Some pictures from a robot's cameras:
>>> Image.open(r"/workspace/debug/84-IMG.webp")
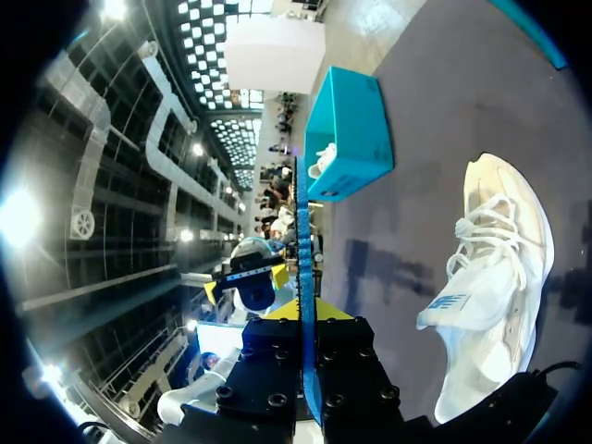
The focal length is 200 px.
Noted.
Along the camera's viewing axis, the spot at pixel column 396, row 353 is thirty-two centimetres out.
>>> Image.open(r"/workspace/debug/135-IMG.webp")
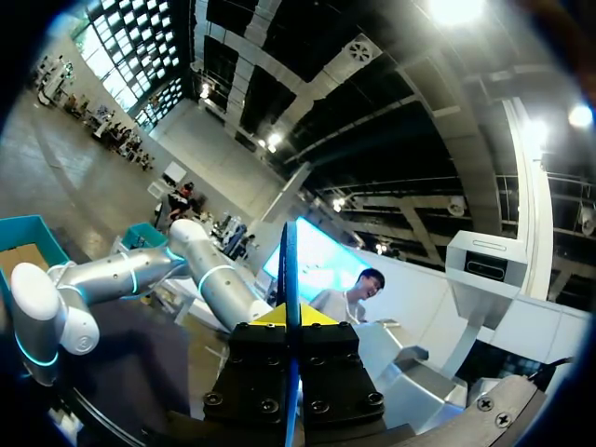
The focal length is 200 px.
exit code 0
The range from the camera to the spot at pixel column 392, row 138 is three hundred seventy-five centimetres.
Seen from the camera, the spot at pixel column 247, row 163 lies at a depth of seven hundred twenty-one centimetres.
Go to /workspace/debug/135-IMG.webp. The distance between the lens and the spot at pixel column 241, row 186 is seven hundred twelve centimetres.
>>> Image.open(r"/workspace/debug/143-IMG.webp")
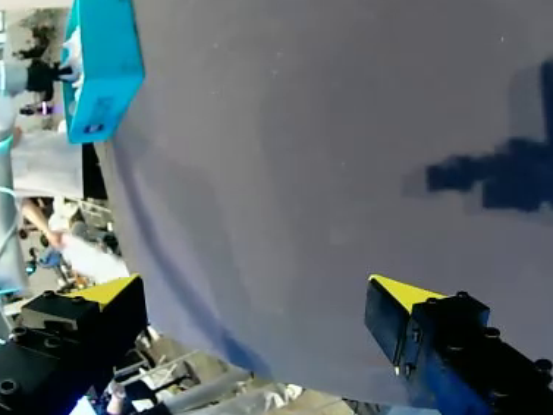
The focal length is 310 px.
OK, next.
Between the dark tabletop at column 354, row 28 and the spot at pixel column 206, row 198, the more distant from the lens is the spot at pixel column 206, row 198.
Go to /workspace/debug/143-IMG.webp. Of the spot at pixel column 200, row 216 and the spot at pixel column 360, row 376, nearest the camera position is the spot at pixel column 360, row 376.
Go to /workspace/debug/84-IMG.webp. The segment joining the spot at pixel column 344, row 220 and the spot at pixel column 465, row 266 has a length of fifty-six centimetres.
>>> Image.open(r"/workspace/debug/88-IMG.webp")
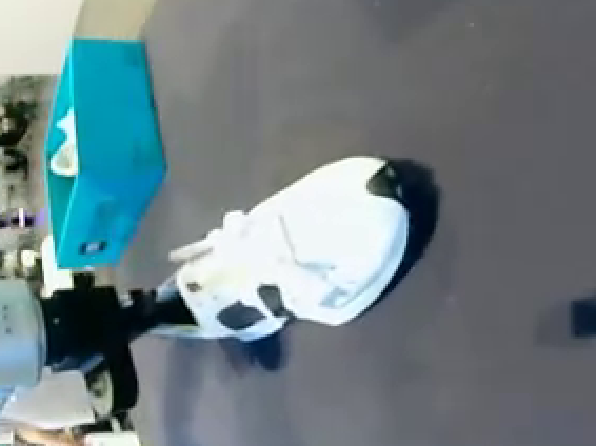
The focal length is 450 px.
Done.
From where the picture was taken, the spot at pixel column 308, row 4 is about thirty-nine centimetres away.
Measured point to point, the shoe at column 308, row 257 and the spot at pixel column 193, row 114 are thirty-six centimetres apart.
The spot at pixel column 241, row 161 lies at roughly forty-nine centimetres from the camera.
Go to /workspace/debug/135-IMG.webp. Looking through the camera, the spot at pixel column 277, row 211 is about six hundred ninety-one centimetres away.
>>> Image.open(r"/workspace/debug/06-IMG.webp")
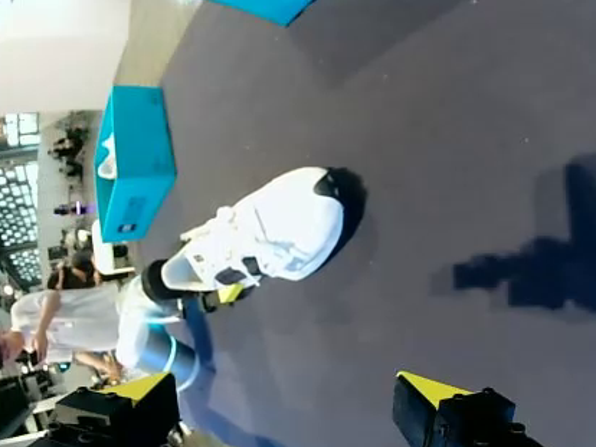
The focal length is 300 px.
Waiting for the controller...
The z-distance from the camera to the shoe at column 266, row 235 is thirty-one centimetres.
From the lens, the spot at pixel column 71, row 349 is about one hundred twenty-five centimetres away.
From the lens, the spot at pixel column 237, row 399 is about fifty-three centimetres away.
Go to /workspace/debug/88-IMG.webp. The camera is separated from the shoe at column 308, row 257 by thirty-one centimetres.
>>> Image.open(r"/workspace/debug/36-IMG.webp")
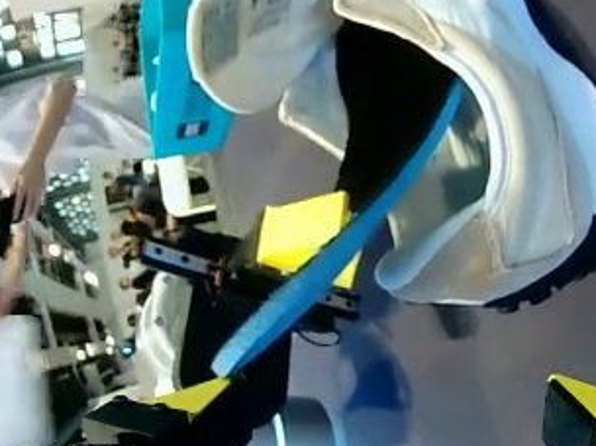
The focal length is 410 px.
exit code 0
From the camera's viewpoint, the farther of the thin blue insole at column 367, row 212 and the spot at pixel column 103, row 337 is the spot at pixel column 103, row 337.
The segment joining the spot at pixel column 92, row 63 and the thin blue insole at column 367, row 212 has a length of seven hundred seventy-six centimetres.
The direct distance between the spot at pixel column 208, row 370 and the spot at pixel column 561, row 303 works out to twenty centimetres.
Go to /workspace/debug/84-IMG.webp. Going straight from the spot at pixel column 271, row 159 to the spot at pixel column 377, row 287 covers seven hundred eighteen centimetres.
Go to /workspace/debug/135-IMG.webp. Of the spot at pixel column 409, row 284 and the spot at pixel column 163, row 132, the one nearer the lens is the spot at pixel column 409, row 284.
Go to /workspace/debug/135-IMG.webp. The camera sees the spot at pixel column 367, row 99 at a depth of three hundred thirty-two centimetres.
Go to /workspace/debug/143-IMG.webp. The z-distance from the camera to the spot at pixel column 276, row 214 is thirty-nine centimetres.
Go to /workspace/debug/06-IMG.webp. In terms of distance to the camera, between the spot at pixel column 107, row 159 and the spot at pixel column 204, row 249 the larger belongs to the spot at pixel column 107, row 159.
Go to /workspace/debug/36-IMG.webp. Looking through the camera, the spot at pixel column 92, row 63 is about six hundred thirty-one centimetres away.
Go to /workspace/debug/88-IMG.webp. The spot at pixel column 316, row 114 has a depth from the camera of thirty-nine centimetres.
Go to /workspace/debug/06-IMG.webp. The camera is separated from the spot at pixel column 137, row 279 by fifty-five centimetres.
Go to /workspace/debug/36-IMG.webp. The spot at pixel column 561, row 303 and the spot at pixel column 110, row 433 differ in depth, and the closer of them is the spot at pixel column 110, row 433.
